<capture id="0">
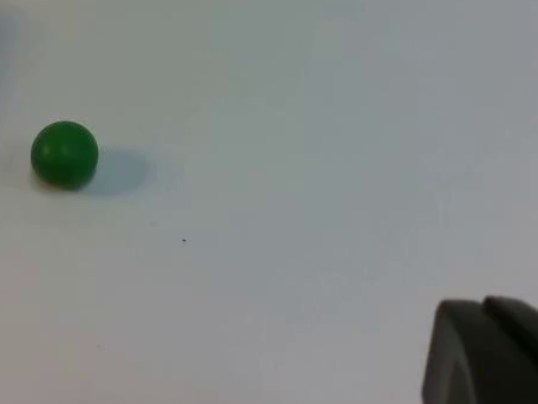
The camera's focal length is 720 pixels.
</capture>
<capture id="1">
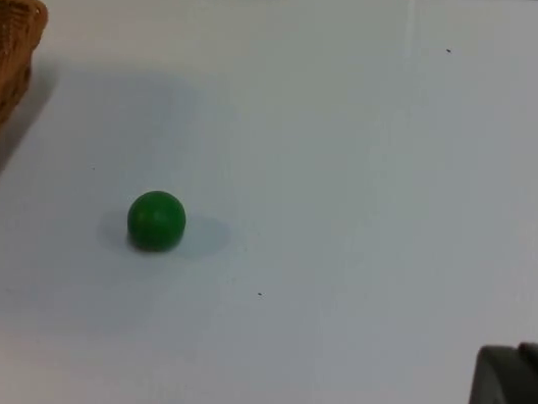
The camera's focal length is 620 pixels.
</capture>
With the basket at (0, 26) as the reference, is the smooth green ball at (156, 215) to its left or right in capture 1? right
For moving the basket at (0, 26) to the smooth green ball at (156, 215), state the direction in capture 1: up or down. down
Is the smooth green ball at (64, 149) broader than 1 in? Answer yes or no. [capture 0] yes
